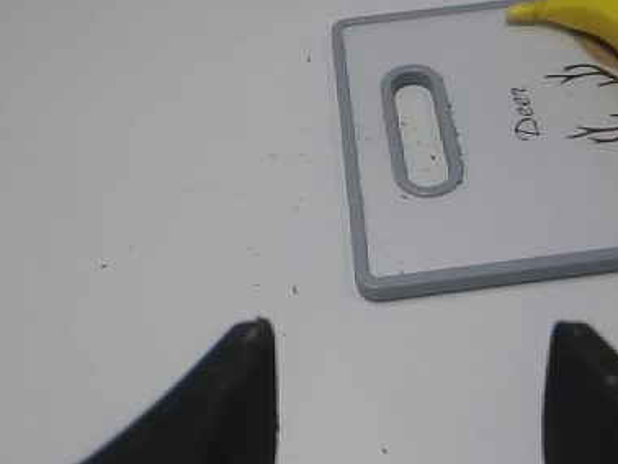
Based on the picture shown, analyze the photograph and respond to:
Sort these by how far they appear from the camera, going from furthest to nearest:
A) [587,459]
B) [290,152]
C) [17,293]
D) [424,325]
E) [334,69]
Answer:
1. [334,69]
2. [290,152]
3. [17,293]
4. [424,325]
5. [587,459]

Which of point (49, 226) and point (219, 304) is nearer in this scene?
point (219, 304)

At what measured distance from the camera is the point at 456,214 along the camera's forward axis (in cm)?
43.7

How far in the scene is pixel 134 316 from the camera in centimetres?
43.2

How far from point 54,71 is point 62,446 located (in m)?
0.275

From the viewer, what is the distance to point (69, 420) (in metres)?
0.402

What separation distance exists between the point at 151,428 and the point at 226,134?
424mm

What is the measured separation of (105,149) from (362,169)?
6.36 inches

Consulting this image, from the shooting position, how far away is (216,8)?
585 mm

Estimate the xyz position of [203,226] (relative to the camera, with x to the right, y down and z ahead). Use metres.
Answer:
(-0.059, -0.004, 0.463)

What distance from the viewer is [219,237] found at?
0.456 meters

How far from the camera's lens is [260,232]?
454 mm

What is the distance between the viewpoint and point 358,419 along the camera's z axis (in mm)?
380

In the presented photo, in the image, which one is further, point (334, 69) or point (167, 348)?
point (334, 69)

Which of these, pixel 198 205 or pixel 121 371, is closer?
pixel 121 371

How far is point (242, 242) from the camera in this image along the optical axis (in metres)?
0.452

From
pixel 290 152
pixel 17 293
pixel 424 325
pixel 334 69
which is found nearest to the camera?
pixel 424 325

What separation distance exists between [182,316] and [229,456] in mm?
338

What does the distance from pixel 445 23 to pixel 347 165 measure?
5.69 inches

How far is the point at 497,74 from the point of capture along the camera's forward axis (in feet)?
1.650

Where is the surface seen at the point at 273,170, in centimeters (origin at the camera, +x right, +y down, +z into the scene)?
(-2.1, -3.7, 48.2)

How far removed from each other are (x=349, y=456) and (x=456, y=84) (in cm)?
24.7

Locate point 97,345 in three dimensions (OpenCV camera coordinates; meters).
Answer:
(-0.105, 0.056, 0.424)
